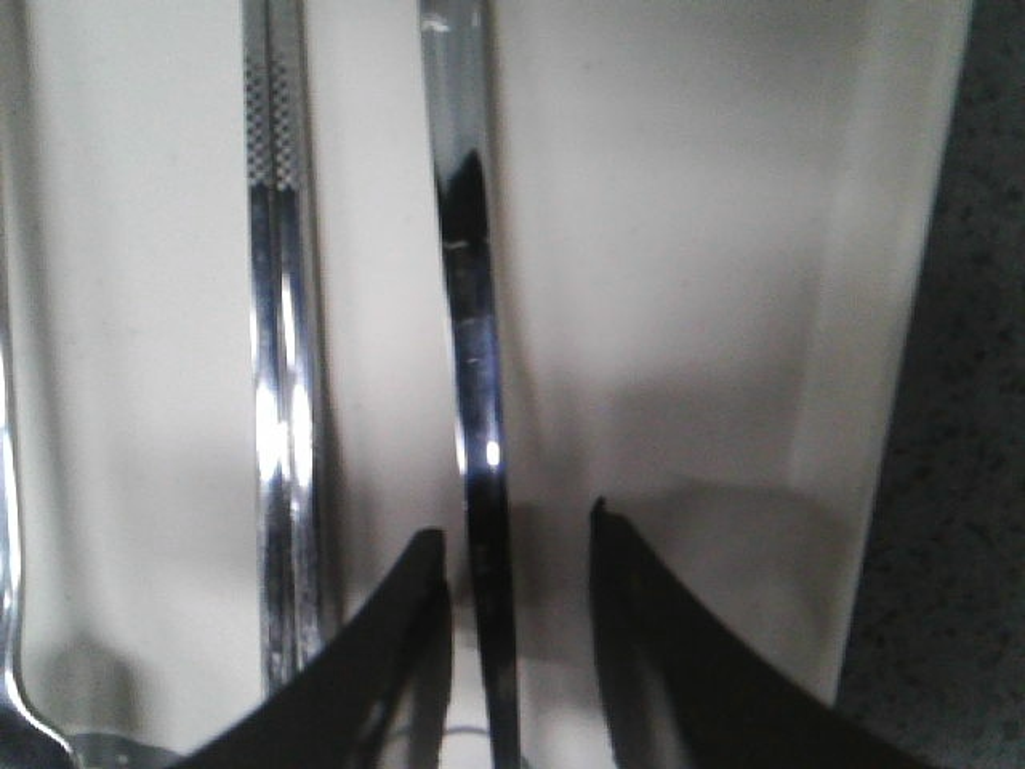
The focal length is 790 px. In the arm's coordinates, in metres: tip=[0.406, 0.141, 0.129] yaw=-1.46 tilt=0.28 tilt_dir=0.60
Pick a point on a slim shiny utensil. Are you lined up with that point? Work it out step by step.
Slim shiny utensil: pixel (282, 265)
Spot straight below the gripper: (535, 557)
Offset right in the picture ≈ -0.038 m
Offset up in the picture ≈ 0.047 m
Picture right, in the arm's axes = (cos(yaw), sin(yaw)) = (cos(-1.46), sin(-1.46)) = (0.111, -0.994)
Picture up, in the arm's axes = (-sin(yaw), cos(yaw)) = (0.994, 0.111)
Move = offset right × picture right + offset up × picture up = -0.038 × (0.111, -0.994) + 0.047 × (0.994, 0.111) = (0.043, 0.043) m
Target = tip + move = (0.406, 0.141) + (0.043, 0.043) = (0.449, 0.184) m
Distance to move = √(0.043² + 0.043²) = 0.061 m
Lined up (within 0.02 m)? 0.061 ≥ 0.02, so no
